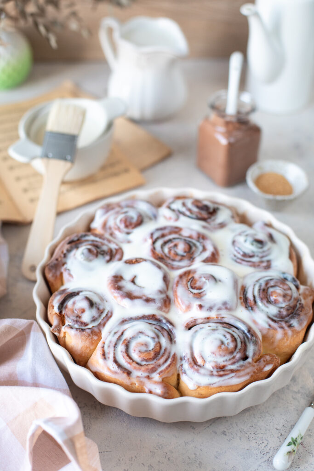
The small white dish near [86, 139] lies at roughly 34 inches from the camera.
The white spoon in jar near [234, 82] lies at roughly 32 inches from the camera.
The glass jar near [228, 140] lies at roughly 32 inches from the camera.
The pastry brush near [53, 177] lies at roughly 31 inches from the camera.
